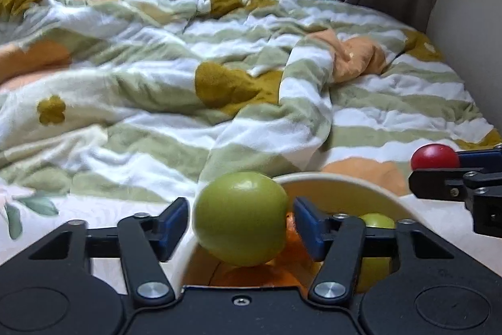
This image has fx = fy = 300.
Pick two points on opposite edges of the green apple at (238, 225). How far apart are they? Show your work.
Real size ≈ 4.8 cm
Endpoints: (235, 266), (244, 172)
Size in pixels = sqrt((244 - 235)^2 + (266 - 172)^2) = 94 px
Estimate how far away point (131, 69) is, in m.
0.568
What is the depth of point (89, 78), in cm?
52.3
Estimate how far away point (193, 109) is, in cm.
54.9
